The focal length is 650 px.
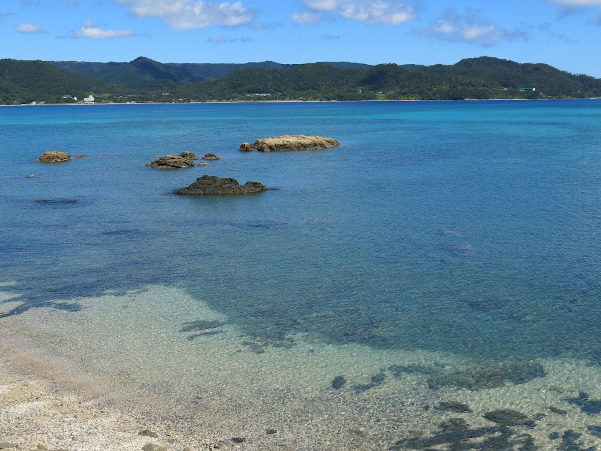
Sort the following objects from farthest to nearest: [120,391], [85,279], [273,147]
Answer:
[273,147], [85,279], [120,391]

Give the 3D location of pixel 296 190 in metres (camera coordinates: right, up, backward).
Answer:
(-0.26, 2.11, -38.56)

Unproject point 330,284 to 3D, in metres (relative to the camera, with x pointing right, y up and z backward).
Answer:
(0.87, -1.71, -19.44)

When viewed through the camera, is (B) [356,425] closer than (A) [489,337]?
Yes

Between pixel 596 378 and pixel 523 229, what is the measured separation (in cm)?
1402

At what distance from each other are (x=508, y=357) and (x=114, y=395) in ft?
26.6

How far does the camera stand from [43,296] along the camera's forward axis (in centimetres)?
1853

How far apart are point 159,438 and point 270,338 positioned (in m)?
4.78

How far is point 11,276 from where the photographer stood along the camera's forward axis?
811 inches

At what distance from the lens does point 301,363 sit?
14.0 m

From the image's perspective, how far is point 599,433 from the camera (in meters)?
11.2

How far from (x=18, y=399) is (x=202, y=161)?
142ft

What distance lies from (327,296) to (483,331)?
4436mm

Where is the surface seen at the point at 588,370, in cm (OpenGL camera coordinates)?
(577, -288, -1355)

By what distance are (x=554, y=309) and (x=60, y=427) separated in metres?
12.1

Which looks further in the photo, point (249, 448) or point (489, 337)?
point (489, 337)

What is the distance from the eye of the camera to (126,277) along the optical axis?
67.0 ft

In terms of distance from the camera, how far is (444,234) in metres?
25.7

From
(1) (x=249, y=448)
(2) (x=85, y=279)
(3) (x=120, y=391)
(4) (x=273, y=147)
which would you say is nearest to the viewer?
(1) (x=249, y=448)

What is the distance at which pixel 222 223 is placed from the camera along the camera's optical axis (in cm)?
2884

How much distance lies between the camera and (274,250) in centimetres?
2369

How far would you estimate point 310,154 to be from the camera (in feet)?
198

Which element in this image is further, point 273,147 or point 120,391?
point 273,147
